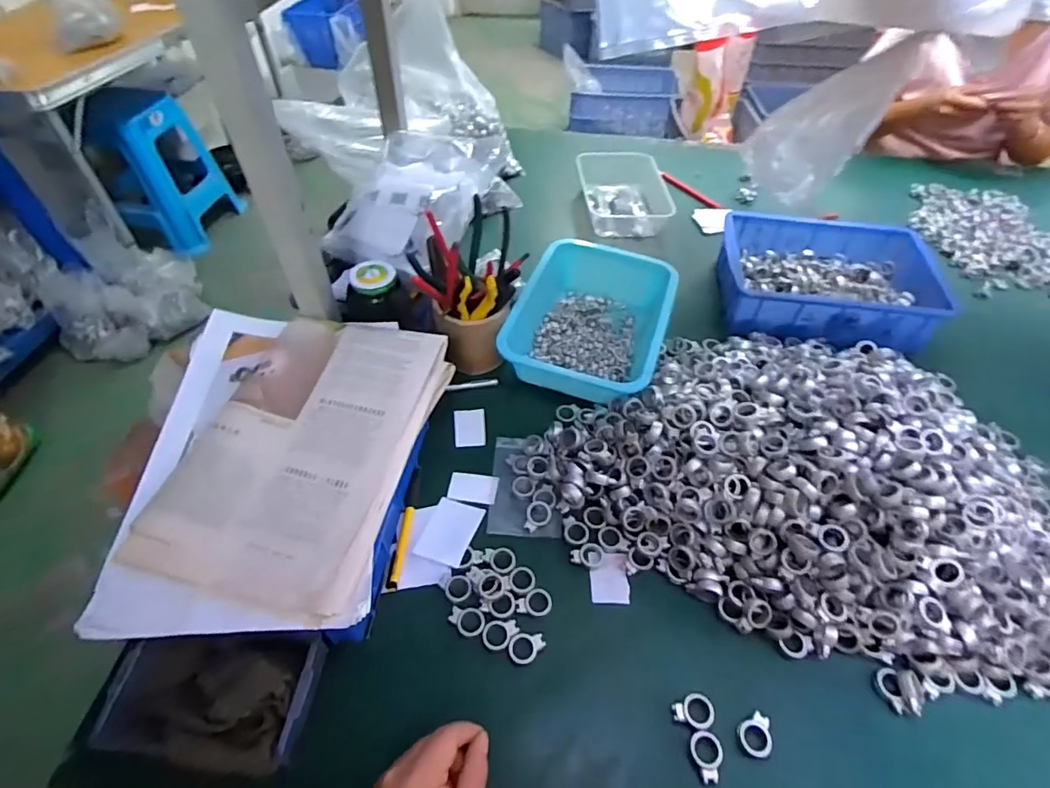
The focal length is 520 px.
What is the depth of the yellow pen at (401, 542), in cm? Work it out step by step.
Edge pixels: (411, 506), (394, 589)
True size across the view ≈ 8.9 cm
Size in pixels = √((411 - 394)² + (589 - 506)²) = 85 px
Depth = focal length × true size / size in pixels = 520 × 8.9 / 85 = 54.4 cm
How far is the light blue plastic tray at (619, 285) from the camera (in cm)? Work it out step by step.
Edge pixels: (517, 299), (663, 342)
True size across the view ≈ 21.4 cm
Size in pixels = √((663 - 517)² + (342 - 299)²) = 152 px
Depth = focal length × true size / size in pixels = 520 × 21.4 / 152 = 73.2 cm
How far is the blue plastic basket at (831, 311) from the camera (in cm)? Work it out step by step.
Edge pixels: (715, 276), (953, 299)
True size across the view ≈ 35.8 cm
Size in pixels = √((953 - 715)² + (299 - 276)²) = 239 px
Depth = focal length × true size / size in pixels = 520 × 35.8 / 239 = 77.9 cm
